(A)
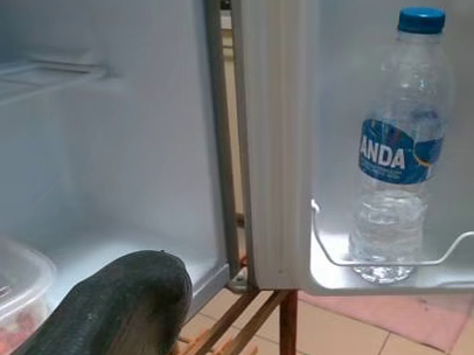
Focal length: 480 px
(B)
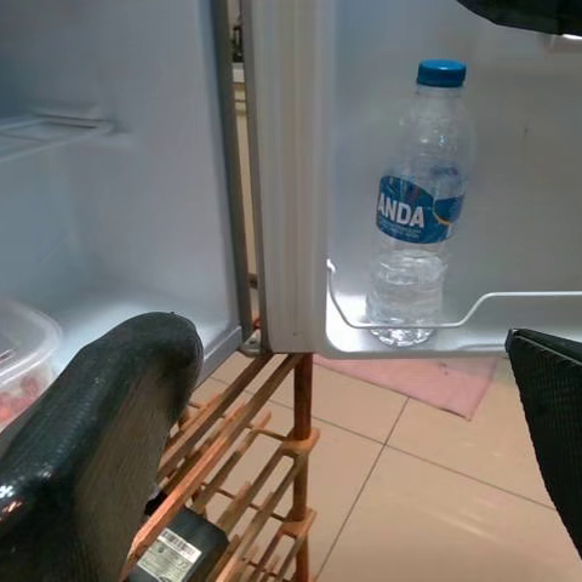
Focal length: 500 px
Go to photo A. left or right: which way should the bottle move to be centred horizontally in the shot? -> Left.
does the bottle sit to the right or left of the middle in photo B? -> Right.
